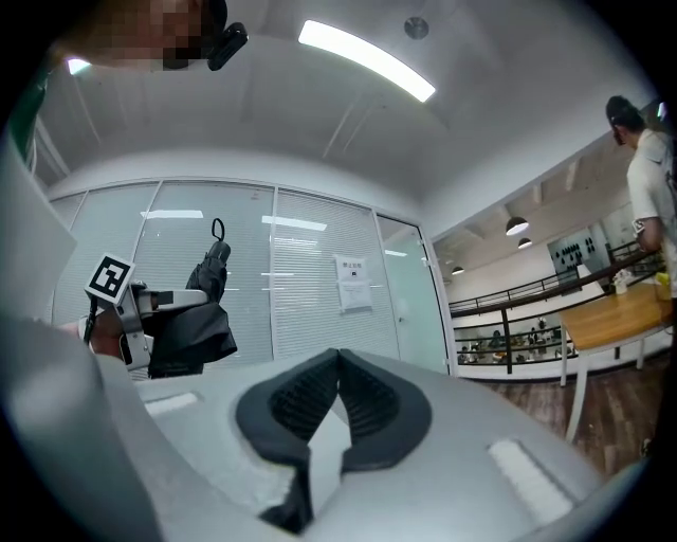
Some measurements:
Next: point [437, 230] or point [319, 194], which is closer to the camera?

point [319, 194]

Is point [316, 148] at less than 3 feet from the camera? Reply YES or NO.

NO

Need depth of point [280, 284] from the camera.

approx. 3.7 feet

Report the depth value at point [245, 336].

approx. 3.0 feet

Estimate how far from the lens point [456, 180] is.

approx. 6.1 feet

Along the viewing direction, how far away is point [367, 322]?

approx. 4.4 feet

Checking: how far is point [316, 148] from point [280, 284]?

approx. 6.0 feet

